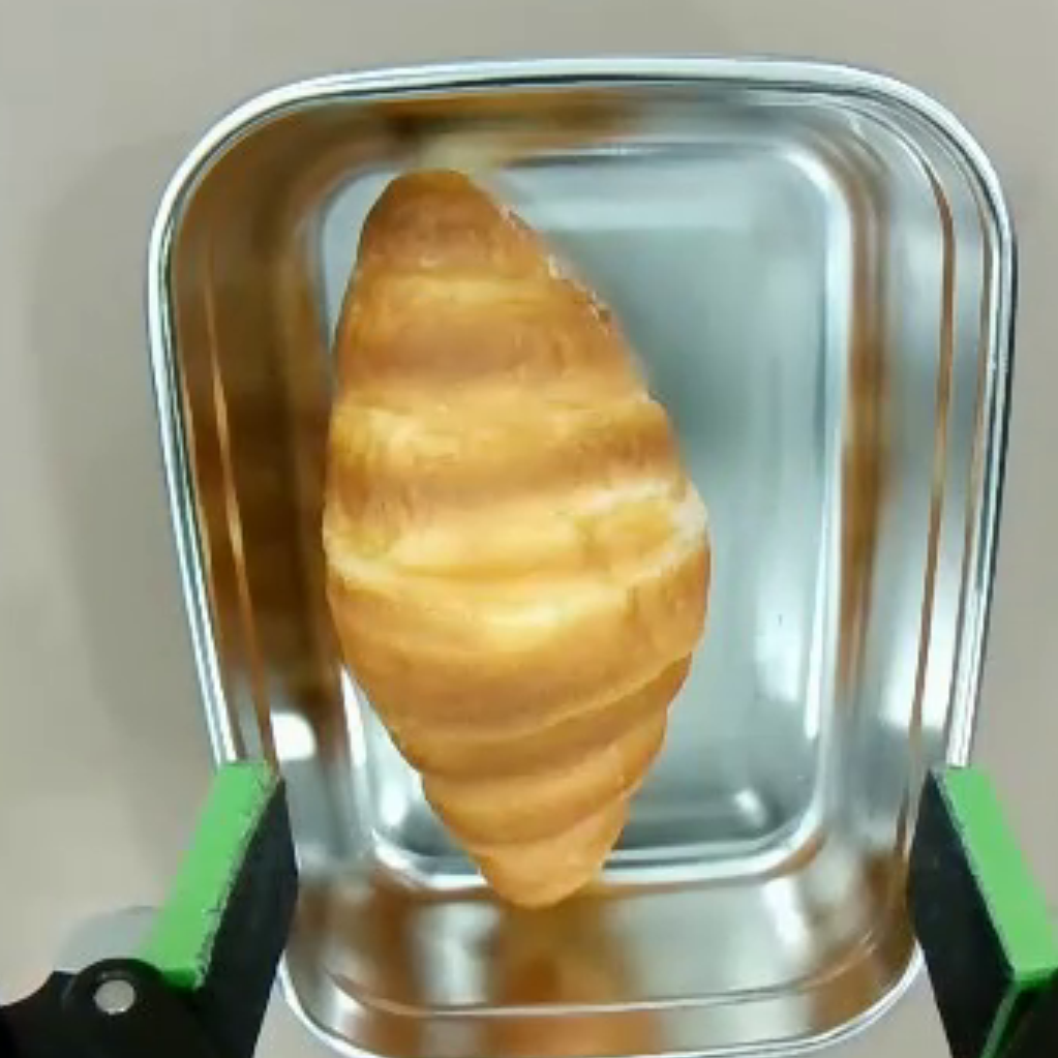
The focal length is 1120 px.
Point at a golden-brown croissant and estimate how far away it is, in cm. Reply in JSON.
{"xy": [513, 532], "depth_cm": 17.7}
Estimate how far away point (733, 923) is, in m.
0.232
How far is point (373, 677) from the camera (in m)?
0.189
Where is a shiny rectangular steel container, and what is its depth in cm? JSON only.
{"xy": [802, 330], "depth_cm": 21.3}
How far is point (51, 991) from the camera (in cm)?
9.1
